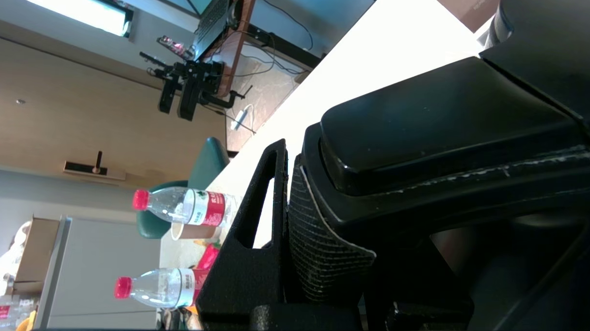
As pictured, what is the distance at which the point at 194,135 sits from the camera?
2.790 metres

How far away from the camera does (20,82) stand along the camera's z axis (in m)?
2.133

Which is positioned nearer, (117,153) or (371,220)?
(371,220)

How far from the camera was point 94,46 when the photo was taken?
8.651ft

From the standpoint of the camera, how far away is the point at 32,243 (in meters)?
1.742

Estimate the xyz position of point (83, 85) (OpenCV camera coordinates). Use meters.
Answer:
(-1.645, -0.620, 2.393)

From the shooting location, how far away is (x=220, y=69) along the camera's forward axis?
3.554ft

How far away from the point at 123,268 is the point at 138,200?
1.645 metres

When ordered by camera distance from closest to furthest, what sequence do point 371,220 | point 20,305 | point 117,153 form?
point 371,220 < point 20,305 < point 117,153

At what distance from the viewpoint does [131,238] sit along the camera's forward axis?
6.510 feet

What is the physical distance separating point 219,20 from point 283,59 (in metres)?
0.418

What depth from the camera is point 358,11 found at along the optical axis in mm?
1597

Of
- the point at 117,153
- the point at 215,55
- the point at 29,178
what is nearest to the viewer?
the point at 215,55

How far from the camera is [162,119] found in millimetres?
2666

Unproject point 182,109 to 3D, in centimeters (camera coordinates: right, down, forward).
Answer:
(-39.1, -19.4, 108.3)

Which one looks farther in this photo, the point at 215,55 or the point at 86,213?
the point at 86,213

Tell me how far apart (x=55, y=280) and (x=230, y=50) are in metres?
1.600

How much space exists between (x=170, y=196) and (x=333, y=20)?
4.800ft

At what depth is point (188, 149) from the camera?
8.792 feet

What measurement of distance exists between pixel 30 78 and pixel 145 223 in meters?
1.649

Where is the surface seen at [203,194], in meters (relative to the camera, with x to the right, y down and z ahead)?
(-0.168, 0.054, 0.569)

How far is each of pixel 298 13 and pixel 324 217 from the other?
1.773 metres

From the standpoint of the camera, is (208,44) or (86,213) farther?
(86,213)
